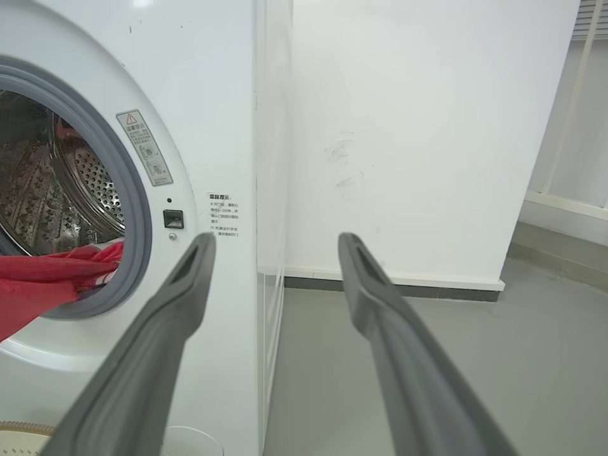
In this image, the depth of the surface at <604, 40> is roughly 1109 mm.
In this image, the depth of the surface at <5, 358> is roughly 420 mm.
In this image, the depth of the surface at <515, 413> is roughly 668 mm.
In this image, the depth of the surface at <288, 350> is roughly 802 mm.
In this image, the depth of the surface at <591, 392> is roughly 729 mm.
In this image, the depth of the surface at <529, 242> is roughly 1330 mm.
